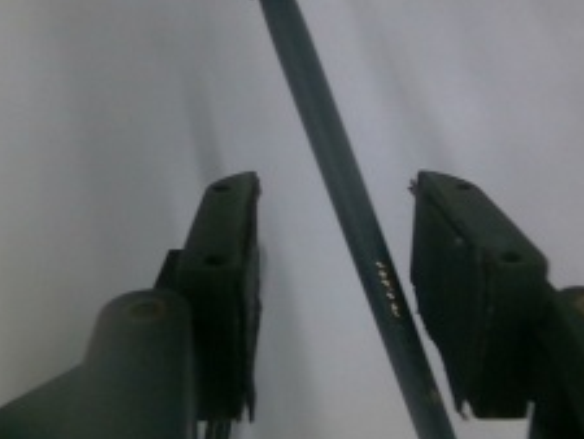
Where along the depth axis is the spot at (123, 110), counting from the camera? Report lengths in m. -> 0.202m
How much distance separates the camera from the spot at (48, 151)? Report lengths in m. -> 0.196m
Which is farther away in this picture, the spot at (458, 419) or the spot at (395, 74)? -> The spot at (395, 74)
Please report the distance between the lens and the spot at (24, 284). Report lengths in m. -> 0.184m
